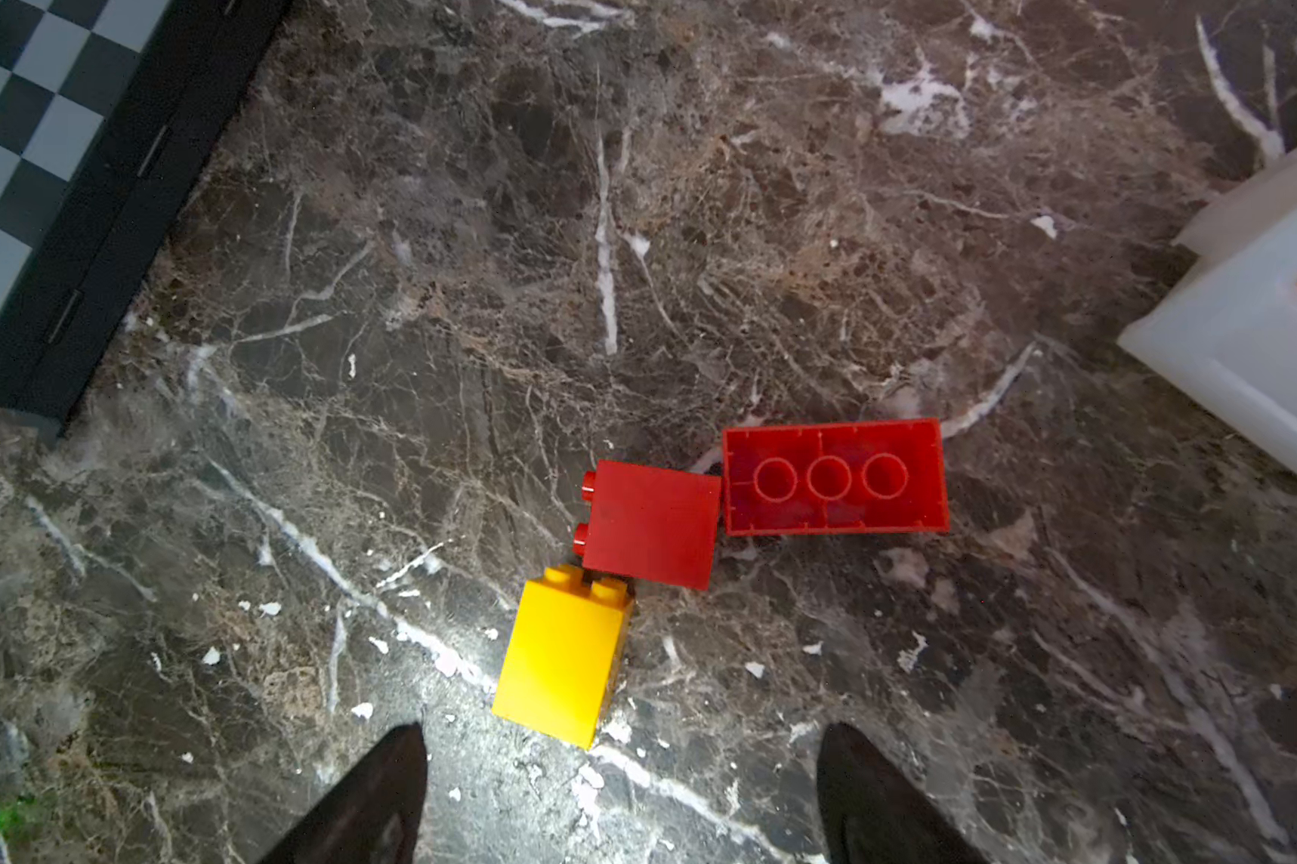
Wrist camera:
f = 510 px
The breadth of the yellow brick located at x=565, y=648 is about 3.3cm.
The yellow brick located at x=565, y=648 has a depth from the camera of 15.2cm.
